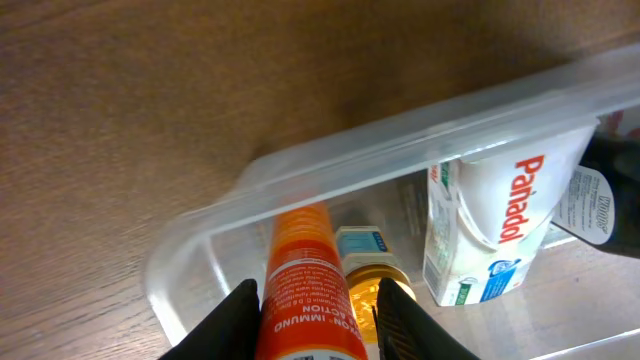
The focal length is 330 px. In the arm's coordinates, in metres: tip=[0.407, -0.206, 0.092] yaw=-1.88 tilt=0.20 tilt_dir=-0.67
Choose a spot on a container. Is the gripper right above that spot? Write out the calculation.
Container: pixel (570, 310)
Spot straight below the gripper: (307, 192)
Offset right in the picture ≈ 0.190 m
Offset up in the picture ≈ -0.093 m
Picture right, in the arm's axes = (cos(yaw), sin(yaw)) = (cos(-1.88), sin(-1.88)) = (-0.304, -0.953)
Picture up, in the arm's axes = (-sin(yaw), cos(yaw)) = (0.953, -0.304)
Move = offset right · picture right + offset up · picture up = 0.190 · (-0.304, -0.953) + (-0.093) · (0.953, -0.304) = (-0.146, -0.153) m
Goal = tip + move = (0.407, -0.206) + (-0.146, -0.153) = (0.261, -0.359) m
Length of the move = √((-0.146)² + (-0.153)²) = 0.211 m
Lined up (within 0.02 m)? 0.211 ≥ 0.02, so no
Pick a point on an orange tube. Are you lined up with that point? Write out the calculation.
Orange tube: pixel (310, 325)
Spot straight below the gripper: (307, 192)
Offset right in the picture ≈ -0.003 m
Offset up in the picture ≈ 0.010 m (as if seen from straight overhead; perspective puts the point's pixel below the landing spot)
Picture right, in the arm's axes = (cos(yaw), sin(yaw)) = (cos(-1.88), sin(-1.88)) = (-0.304, -0.953)
Picture up, in the arm's axes = (-sin(yaw), cos(yaw)) = (0.953, -0.304)
Move = offset right · picture right + offset up · picture up = -0.003 · (-0.304, -0.953) + 0.010 · (0.953, -0.304) = (0.010, 0.000) m
Goal = tip + move = (0.407, -0.206) + (0.010, 0.000) = (0.417, -0.206) m
Length of the move = √(0.010² + 0.000²) = 0.010 m
Lined up (within 0.02 m)? 0.010 < 0.02, so yes
